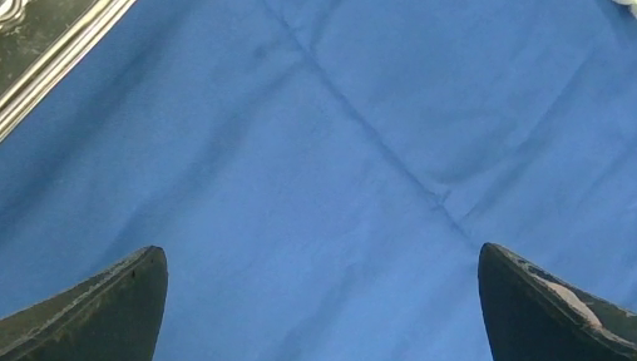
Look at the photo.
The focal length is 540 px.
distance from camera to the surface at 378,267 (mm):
326
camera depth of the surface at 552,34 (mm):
378
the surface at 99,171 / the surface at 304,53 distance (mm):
125
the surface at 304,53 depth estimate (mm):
304
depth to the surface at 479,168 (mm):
355
